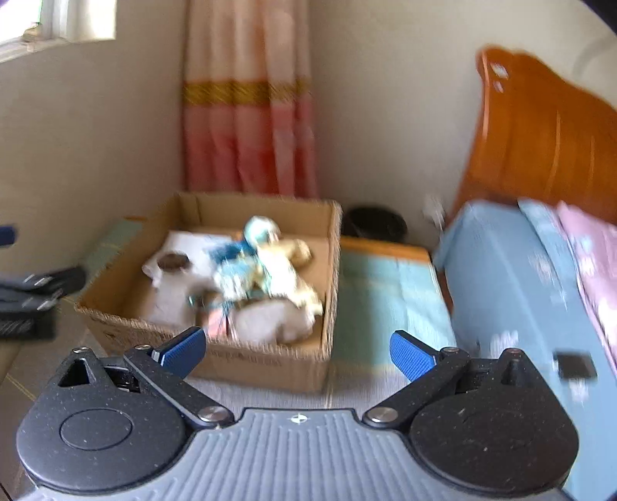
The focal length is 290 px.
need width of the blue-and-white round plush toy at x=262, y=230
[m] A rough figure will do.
Approx. 0.05 meters
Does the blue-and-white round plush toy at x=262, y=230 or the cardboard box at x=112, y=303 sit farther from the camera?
The blue-and-white round plush toy
